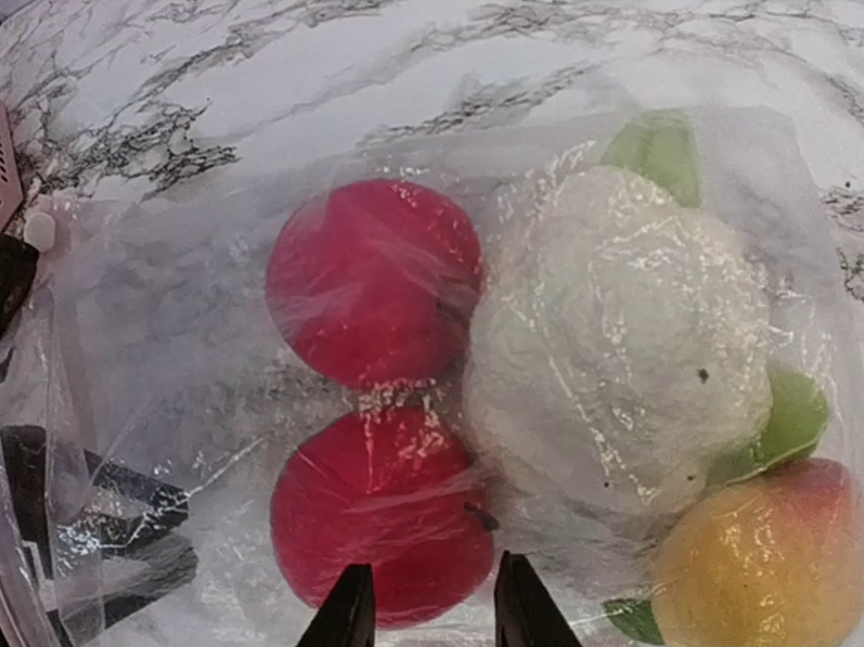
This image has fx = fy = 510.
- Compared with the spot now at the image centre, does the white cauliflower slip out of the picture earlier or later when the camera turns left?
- Earlier.
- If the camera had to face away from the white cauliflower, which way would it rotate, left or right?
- Left.
